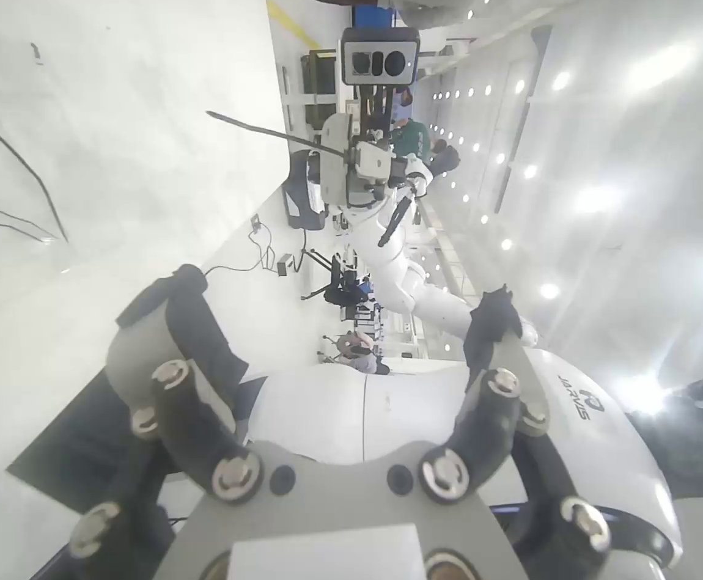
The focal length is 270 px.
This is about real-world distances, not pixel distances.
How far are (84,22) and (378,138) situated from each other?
258 mm

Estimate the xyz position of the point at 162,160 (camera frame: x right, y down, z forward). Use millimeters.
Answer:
(-202, -139, 287)

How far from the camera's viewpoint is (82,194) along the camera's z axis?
0.688ft

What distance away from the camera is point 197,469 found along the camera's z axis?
63 millimetres

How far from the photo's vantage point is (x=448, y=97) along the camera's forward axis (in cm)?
564.3

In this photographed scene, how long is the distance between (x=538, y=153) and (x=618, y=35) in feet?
4.973

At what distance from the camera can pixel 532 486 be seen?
6.9cm

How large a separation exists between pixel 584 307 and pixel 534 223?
1.605 m

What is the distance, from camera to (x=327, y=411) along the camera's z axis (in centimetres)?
46.6

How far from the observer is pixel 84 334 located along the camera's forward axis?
0.706 ft

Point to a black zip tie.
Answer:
(265,131)

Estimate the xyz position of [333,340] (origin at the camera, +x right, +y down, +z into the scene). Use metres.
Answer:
(-0.313, 0.851, 4.646)

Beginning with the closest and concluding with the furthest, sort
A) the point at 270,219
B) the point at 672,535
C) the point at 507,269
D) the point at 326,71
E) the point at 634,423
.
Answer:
the point at 672,535 < the point at 634,423 < the point at 270,219 < the point at 326,71 < the point at 507,269

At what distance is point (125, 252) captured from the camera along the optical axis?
0.248m

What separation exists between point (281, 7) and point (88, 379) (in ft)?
10.233

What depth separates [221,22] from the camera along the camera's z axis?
382mm

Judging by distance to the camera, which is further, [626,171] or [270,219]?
[626,171]

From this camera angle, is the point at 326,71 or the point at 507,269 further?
the point at 507,269
